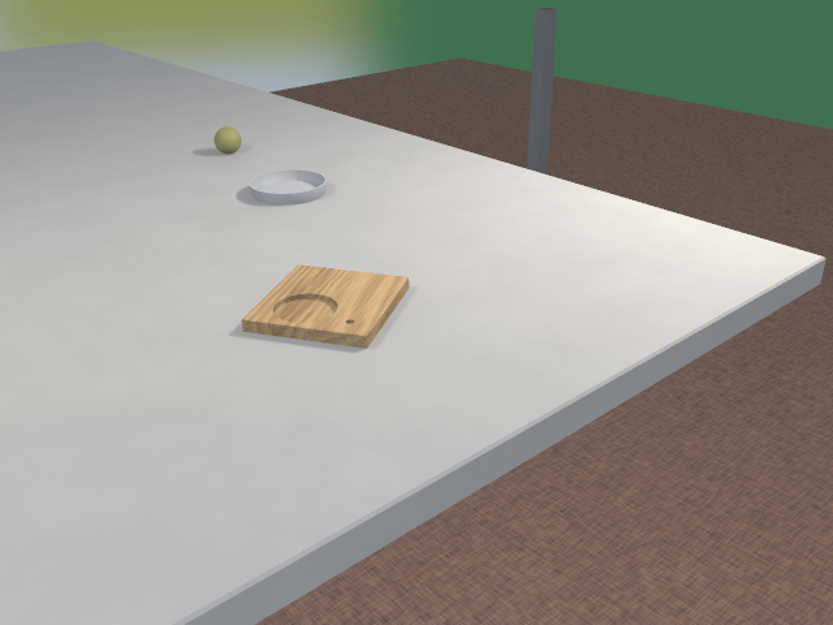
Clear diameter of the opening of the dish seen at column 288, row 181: 3.3 inches
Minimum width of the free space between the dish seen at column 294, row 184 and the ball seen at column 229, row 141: 5.1 inches
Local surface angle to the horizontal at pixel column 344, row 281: 0°
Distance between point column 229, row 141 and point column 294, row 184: 6.1 inches
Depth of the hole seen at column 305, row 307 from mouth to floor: 0.2 inches
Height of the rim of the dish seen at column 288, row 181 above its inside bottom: 0.5 inches
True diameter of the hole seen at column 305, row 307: 2.0 inches
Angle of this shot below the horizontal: 27°
